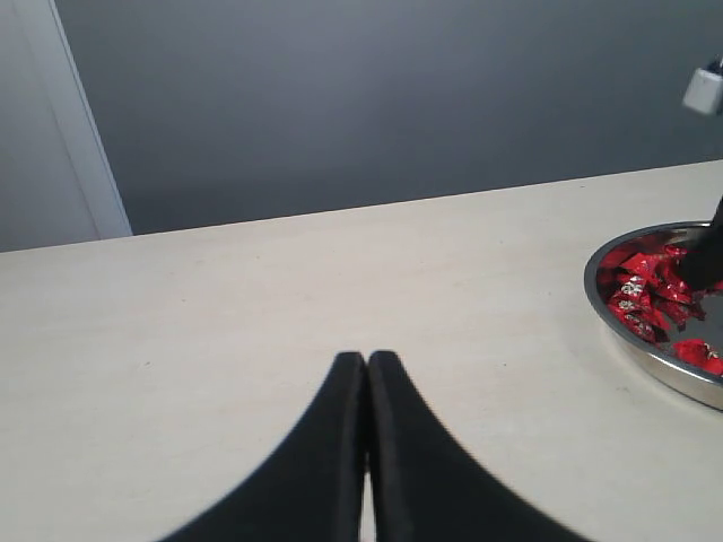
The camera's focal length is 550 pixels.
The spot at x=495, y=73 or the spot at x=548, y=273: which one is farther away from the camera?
The spot at x=495, y=73
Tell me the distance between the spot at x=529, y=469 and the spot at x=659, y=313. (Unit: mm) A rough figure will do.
About 196 mm
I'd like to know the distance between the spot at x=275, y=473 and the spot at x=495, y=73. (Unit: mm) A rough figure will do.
About 919 mm
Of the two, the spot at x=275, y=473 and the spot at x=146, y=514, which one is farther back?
The spot at x=146, y=514
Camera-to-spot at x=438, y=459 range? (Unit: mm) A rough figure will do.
About 76 mm
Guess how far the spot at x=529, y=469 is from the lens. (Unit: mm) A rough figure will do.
About 343 mm
